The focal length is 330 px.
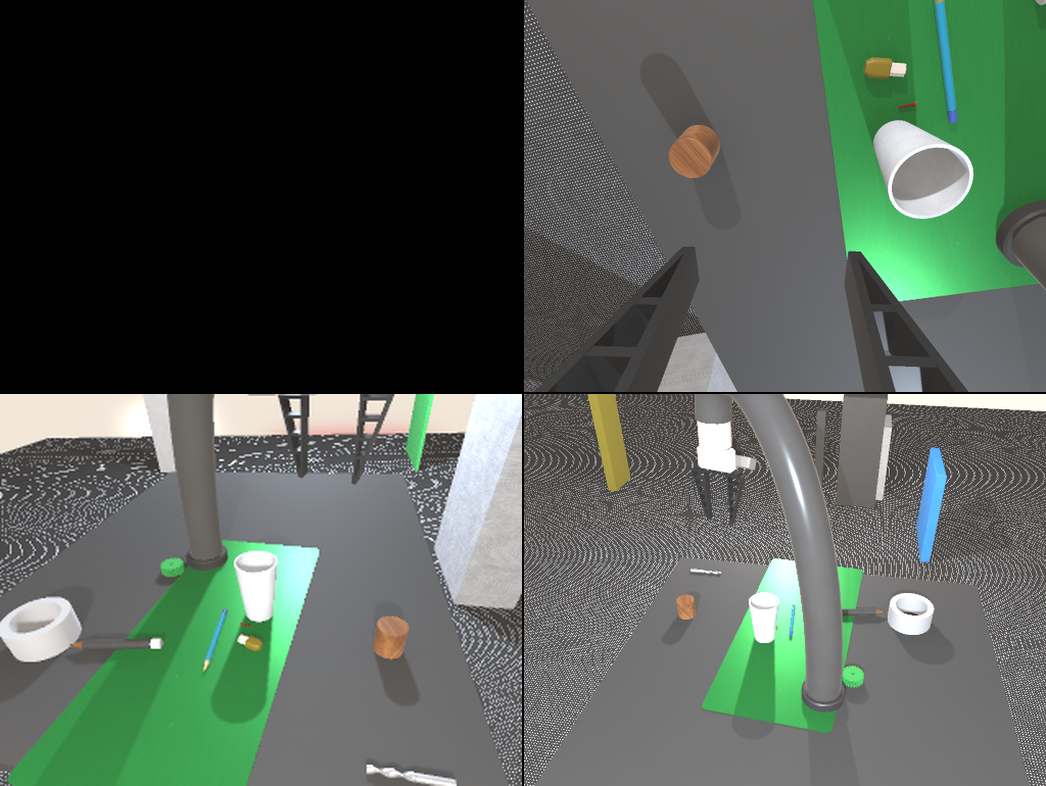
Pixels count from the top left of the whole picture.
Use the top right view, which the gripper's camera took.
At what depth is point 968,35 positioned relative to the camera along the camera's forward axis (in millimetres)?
317

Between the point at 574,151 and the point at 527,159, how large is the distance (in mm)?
161

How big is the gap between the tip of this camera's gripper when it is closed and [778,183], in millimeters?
278

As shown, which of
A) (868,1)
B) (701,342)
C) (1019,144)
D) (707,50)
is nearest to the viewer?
(868,1)

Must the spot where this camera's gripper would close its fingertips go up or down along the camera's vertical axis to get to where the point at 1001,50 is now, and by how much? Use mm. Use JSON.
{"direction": "up", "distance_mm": 166}

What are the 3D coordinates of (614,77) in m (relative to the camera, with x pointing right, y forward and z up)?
(-0.173, 0.341, 0.121)

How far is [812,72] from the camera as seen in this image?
336 millimetres

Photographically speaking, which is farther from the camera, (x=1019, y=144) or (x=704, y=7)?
(x=1019, y=144)

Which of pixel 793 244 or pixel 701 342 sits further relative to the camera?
pixel 701 342

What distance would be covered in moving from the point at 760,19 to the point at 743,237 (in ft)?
0.828

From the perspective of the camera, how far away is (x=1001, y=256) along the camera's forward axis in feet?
1.440

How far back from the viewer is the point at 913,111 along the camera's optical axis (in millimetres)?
351

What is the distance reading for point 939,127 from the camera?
359 millimetres

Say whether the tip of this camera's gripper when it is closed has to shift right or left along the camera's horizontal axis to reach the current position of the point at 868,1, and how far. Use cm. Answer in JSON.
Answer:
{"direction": "right", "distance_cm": 8.1}

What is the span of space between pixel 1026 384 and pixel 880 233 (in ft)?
1.386

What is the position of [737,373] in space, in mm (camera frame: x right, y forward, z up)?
(-81, 566, -300)

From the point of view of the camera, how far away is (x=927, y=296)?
18.67 inches

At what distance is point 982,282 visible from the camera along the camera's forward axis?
0.461m

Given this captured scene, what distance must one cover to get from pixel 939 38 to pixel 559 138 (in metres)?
1.123

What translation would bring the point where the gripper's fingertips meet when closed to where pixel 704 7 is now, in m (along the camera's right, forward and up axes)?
(-0.070, 0.190, 0.200)

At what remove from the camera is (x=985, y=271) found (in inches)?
17.78

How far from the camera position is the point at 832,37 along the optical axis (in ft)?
1.048

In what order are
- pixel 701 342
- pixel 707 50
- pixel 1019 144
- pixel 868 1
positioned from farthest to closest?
pixel 701 342
pixel 1019 144
pixel 707 50
pixel 868 1

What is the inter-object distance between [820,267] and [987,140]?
0.821 feet

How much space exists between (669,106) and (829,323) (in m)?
0.376

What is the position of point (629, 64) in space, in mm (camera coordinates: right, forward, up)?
(-157, 335, 131)
